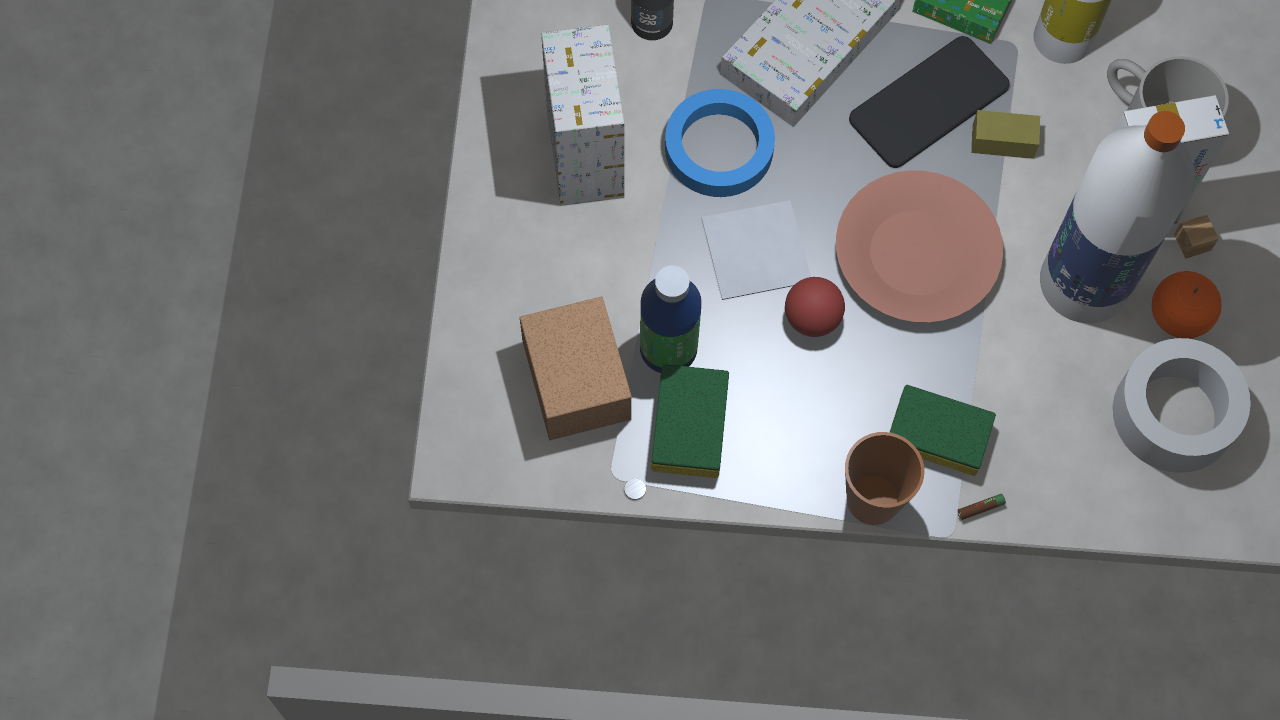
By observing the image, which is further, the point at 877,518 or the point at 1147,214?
the point at 877,518

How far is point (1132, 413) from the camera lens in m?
1.824

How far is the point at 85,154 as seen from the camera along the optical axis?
2.901 metres

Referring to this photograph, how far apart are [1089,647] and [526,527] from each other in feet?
2.511

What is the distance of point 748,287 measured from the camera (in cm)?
191.7

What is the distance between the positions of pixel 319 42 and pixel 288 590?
2.754 feet

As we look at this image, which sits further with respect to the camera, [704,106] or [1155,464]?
[704,106]

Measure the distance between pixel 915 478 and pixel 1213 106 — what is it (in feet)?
1.401

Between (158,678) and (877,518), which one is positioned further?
(158,678)

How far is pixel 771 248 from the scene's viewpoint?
1.932 m

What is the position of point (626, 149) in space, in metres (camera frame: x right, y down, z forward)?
(-0.013, -0.208, 1.974)

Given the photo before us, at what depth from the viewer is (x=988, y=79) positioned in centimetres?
199.6

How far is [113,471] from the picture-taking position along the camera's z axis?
2.722m

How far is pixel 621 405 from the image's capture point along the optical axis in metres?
1.825

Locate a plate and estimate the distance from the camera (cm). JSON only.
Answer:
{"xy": [919, 246], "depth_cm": 193.2}

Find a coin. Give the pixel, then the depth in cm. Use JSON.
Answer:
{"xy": [635, 489], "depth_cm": 184.1}

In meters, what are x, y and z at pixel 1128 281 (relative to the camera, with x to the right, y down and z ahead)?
(0.446, -0.072, 1.825)

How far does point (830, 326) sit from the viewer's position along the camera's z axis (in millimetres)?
1865

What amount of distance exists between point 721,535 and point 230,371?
0.719m
